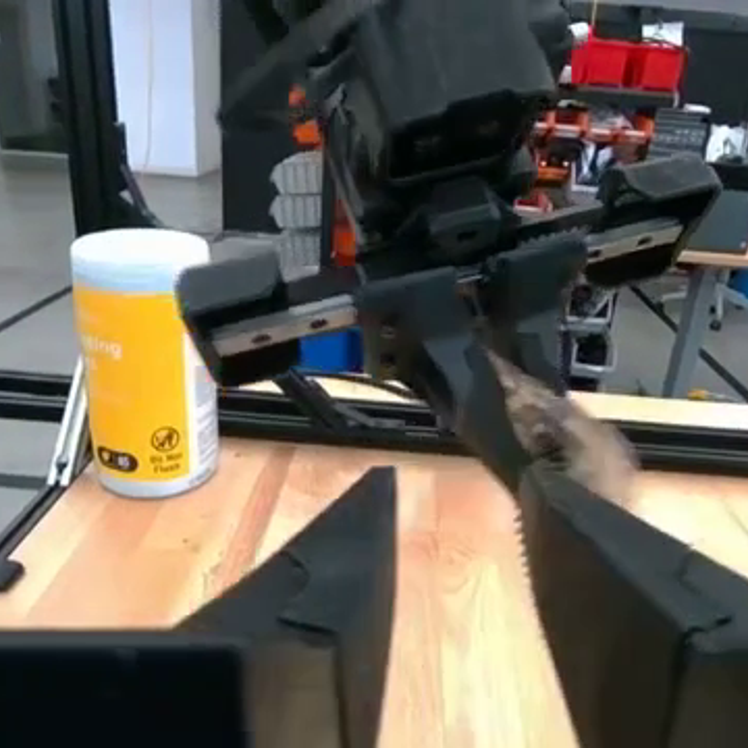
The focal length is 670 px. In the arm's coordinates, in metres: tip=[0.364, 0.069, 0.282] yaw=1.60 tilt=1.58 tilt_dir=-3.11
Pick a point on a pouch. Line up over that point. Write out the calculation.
Pouch: pixel (555, 441)
Spot straight below the gripper: below the picture
Gap right in the picture ≈ 0.040 m
Gap up in the picture ≈ 0.086 m
Picture right, in the arm's axes = (cos(yaw), sin(yaw)) = (cos(1.60), sin(1.60)) = (-0.029, 1.000)
Picture up, in the arm's axes = (-sin(yaw), cos(yaw)) = (-1.000, -0.029)
Move = gap right * picture right + gap up * picture up = 0.040 * (-0.029, 1.000) + 0.086 * (-1.000, -0.029) = (-0.087, 0.038) m
Target = tip + move = (0.364, 0.069) + (-0.087, 0.038) = (0.277, 0.107) m
Distance to move = sqrt((-0.087)^2 + 0.038^2) = 0.095 m
Lined up before moving (within 0.02 m)? 0.095 >= 0.02, so no
